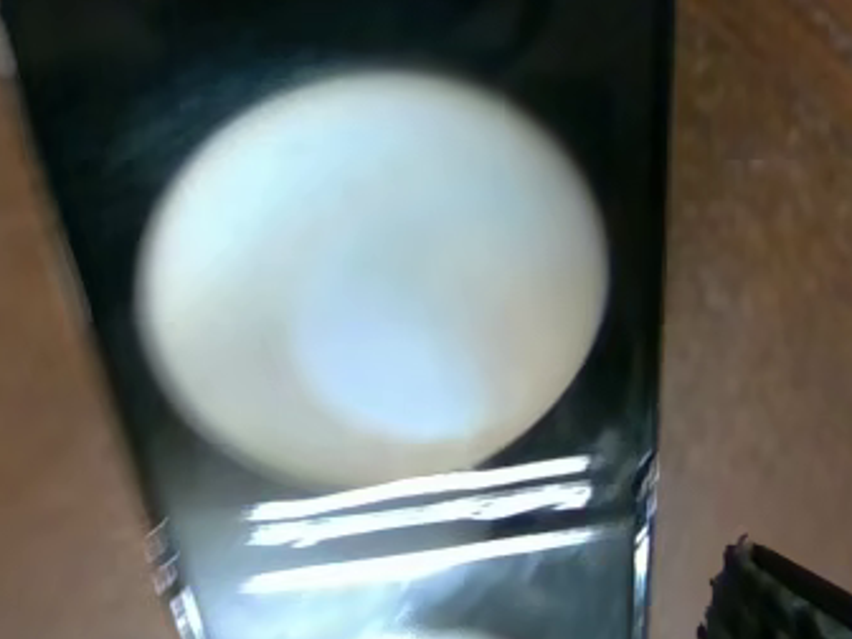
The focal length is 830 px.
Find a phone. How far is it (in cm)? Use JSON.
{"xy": [368, 318], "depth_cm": 10.5}
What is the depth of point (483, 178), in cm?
9.8
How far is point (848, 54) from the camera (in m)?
0.10
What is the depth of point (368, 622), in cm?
12.7
